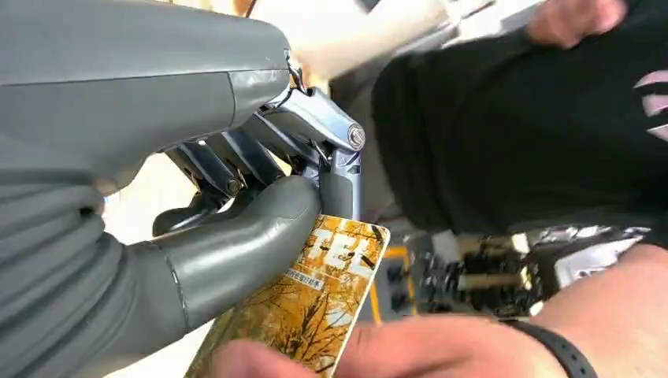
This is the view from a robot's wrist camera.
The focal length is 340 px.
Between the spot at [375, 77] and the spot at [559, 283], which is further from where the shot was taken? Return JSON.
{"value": "spot at [559, 283]"}
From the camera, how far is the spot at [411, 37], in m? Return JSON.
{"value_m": 0.525}
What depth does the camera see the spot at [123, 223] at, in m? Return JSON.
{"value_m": 0.290}
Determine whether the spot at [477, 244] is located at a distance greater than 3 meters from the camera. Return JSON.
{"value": false}
